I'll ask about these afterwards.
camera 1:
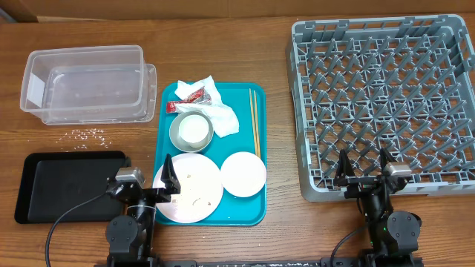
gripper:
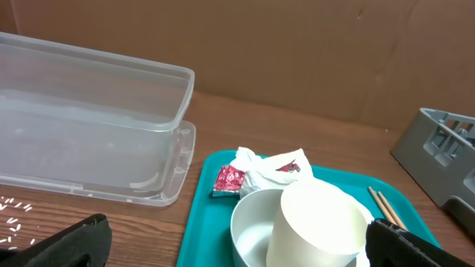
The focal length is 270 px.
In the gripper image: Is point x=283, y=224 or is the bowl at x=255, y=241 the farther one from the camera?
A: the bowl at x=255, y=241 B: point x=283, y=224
A
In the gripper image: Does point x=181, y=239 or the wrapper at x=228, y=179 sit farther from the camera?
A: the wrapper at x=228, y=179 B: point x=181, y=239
A
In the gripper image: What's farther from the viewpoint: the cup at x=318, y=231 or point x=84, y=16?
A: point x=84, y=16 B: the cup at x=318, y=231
A
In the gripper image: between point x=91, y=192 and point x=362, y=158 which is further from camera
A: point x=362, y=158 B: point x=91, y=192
A
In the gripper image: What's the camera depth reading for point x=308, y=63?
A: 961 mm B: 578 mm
B
